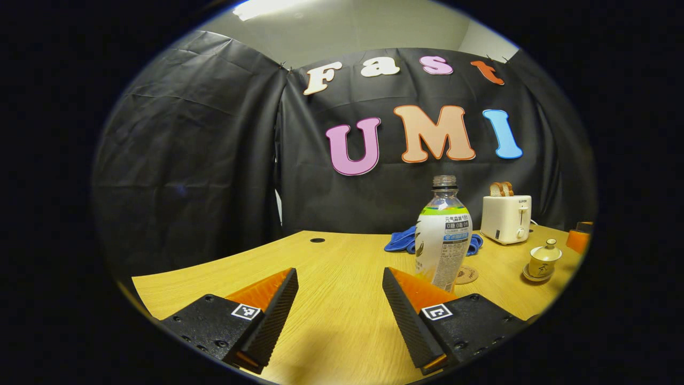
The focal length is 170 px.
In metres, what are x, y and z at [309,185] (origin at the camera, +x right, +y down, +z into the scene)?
(-0.187, -0.067, 0.912)

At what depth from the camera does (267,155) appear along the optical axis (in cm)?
86.0

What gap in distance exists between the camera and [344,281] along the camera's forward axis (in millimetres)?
320

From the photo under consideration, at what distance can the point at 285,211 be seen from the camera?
2.952 ft

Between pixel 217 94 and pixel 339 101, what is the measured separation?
0.696 meters

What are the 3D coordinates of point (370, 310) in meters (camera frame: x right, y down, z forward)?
(0.041, 0.202, 0.210)

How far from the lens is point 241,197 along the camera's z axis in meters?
0.734

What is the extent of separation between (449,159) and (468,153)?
0.377ft

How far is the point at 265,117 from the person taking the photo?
2.772 feet

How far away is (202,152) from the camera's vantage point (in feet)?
1.748

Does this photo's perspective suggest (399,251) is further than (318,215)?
No

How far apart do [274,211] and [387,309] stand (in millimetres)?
824

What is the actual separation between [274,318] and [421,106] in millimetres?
961

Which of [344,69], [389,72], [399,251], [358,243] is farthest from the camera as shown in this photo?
[344,69]

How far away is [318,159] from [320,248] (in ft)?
1.870

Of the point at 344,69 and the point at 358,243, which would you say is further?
the point at 344,69

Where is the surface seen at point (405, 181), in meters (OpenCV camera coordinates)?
(0.291, -0.078, 0.768)

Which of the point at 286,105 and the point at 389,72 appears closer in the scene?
the point at 389,72

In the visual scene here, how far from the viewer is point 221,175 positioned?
24.85 inches

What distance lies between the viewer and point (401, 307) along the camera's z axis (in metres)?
0.085

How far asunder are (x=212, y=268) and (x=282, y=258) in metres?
0.214

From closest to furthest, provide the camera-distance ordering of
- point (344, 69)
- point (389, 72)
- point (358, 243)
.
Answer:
point (358, 243) < point (389, 72) < point (344, 69)

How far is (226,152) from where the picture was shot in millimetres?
649
